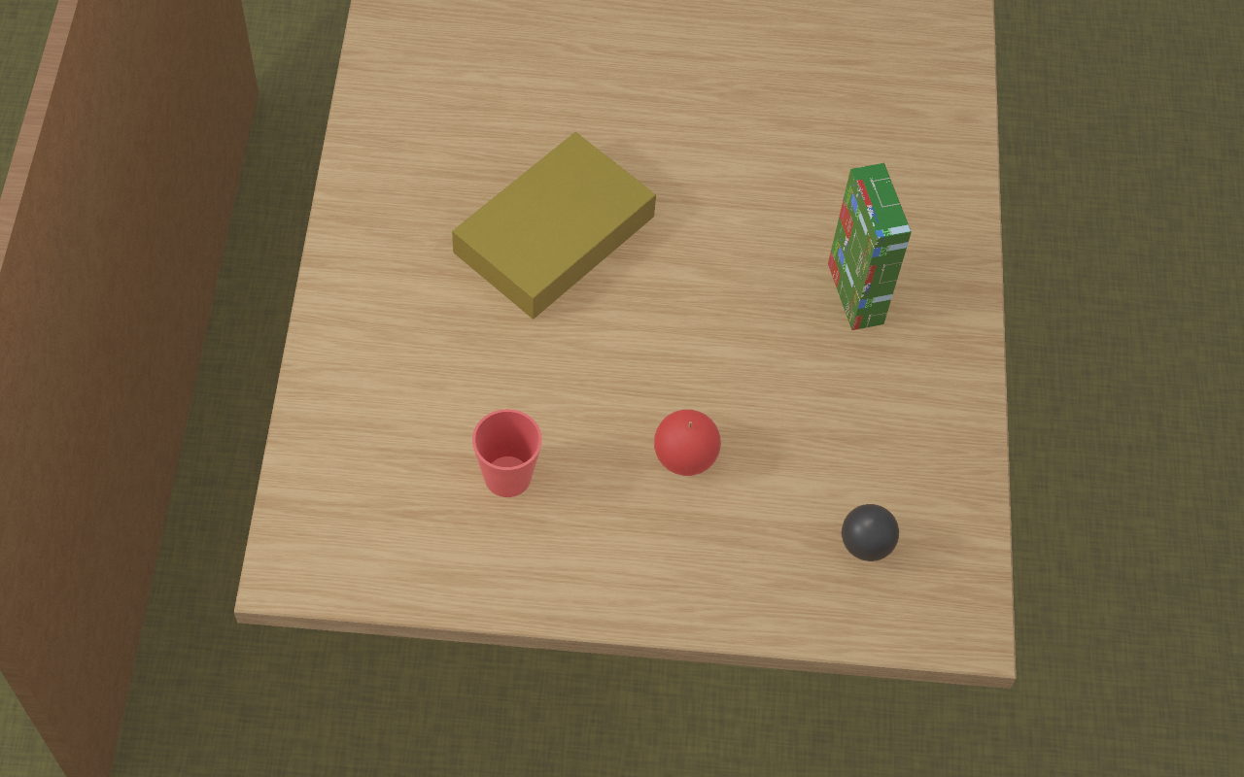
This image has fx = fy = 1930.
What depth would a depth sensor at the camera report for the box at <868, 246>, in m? 1.94 m
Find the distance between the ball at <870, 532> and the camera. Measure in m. 1.87 m
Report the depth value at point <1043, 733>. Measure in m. 2.52 m
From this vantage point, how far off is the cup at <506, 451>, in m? 1.95 m
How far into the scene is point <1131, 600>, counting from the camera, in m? 2.62 m
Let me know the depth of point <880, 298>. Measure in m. 2.01 m
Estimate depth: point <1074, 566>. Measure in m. 2.64 m
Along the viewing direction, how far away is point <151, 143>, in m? 2.37 m
